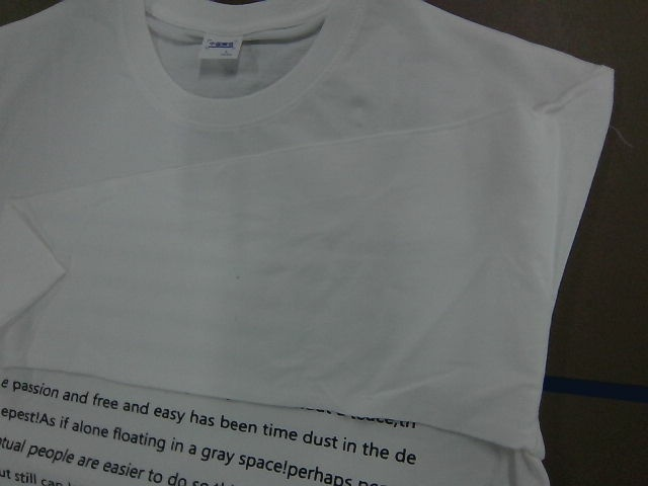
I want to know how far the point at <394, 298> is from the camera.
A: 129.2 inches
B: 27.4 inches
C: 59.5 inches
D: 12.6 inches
D: 12.6 inches
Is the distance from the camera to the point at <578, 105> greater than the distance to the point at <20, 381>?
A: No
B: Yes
A: No
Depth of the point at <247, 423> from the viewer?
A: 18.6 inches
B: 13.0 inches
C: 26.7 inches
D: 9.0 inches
B: 13.0 inches
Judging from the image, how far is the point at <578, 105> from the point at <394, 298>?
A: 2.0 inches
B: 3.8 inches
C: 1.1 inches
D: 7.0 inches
D: 7.0 inches
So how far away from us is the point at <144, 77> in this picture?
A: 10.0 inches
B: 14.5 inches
B: 14.5 inches
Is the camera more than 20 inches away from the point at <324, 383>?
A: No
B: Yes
A: No
